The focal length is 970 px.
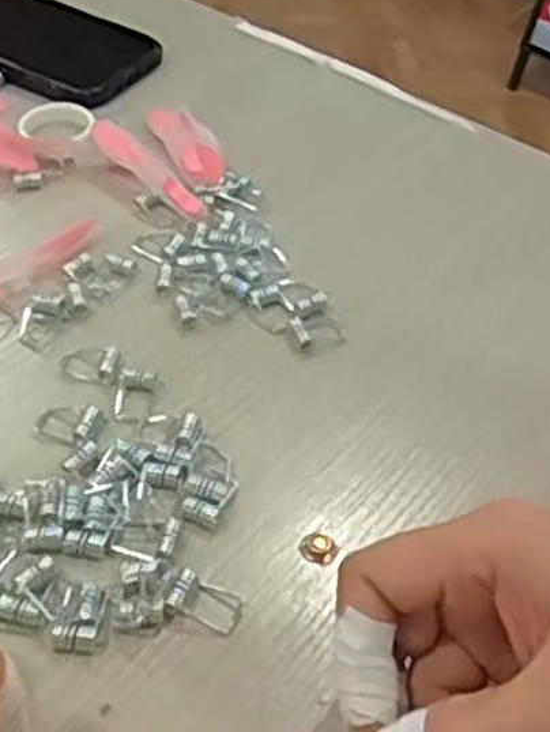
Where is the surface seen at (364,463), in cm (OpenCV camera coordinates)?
(3.2, 3.5, 34.8)

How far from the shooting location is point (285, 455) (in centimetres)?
35.1

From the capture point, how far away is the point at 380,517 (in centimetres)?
33.2

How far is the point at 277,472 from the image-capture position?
1.133ft

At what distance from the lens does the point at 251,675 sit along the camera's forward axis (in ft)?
0.965

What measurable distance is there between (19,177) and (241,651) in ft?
0.849

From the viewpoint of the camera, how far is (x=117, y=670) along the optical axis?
293mm

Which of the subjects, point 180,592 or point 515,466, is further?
point 515,466

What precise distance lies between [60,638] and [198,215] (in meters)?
0.207

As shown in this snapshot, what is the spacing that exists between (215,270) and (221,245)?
15 mm

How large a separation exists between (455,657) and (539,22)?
1929mm

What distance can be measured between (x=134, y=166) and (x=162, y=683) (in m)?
0.248

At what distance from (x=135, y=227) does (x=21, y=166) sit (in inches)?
2.67

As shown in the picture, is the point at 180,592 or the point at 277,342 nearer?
the point at 180,592

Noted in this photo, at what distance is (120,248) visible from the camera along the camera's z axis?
428 millimetres

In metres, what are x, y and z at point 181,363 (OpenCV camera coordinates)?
(-0.036, -0.001, 0.379)

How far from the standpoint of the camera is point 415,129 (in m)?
0.515

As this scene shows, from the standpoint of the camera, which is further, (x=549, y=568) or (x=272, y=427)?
(x=272, y=427)

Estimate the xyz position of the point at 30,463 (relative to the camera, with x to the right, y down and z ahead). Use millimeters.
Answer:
(-87, 34, 347)

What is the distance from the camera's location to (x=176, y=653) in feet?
0.979

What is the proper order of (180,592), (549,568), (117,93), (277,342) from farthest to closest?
1. (117,93)
2. (277,342)
3. (180,592)
4. (549,568)

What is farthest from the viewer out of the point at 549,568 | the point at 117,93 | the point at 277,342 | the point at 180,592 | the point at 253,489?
the point at 117,93

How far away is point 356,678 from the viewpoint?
25.2 centimetres
